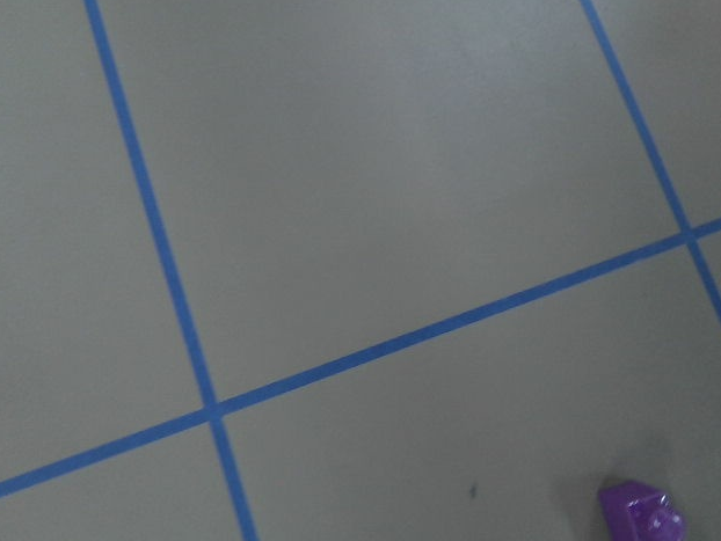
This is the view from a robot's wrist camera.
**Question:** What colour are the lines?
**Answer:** The lines are blue.

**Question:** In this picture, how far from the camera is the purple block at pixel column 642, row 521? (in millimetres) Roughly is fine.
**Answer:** 359 millimeters

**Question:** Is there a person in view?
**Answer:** No, there is no person in view.

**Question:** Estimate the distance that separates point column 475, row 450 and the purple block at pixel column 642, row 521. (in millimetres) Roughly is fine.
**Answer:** 117 millimeters

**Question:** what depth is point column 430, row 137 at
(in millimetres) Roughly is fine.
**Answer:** 442 millimeters

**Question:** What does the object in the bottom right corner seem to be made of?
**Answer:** Shiny plastic, it seems.

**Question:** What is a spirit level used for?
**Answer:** A spirit level is used to check whether a surface is level or upright.

